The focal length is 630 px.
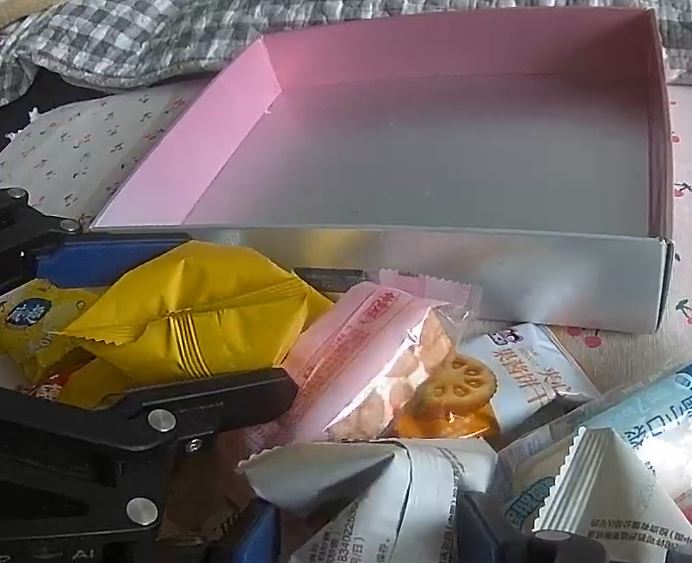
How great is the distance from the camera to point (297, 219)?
316 millimetres

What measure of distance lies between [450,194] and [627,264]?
0.119 m

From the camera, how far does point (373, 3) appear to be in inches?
16.07

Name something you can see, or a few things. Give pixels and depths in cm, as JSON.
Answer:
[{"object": "yellow packet", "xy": [201, 316], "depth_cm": 18.6}, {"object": "white-grey packet", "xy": [365, 553], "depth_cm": 12.5}, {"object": "empty pink-lined silver box", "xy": [442, 157], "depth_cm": 31.9}]

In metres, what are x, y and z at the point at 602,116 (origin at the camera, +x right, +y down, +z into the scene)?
(0.132, -0.089, 0.308)

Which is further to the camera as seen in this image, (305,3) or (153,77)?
(153,77)

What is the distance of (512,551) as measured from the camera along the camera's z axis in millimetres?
92

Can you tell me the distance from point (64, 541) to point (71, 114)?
1.646 feet

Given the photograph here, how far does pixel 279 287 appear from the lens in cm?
19.3

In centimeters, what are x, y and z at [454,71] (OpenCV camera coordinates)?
(6.4, -12.8, 36.9)

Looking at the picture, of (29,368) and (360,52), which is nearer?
(29,368)

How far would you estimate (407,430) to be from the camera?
0.188 metres

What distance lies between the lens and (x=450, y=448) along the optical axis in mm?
135

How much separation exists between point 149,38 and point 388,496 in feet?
1.752

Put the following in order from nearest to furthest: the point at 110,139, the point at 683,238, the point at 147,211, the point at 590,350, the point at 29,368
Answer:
the point at 590,350 → the point at 683,238 → the point at 29,368 → the point at 147,211 → the point at 110,139

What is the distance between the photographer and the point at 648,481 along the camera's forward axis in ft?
0.436

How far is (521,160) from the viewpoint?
302 mm
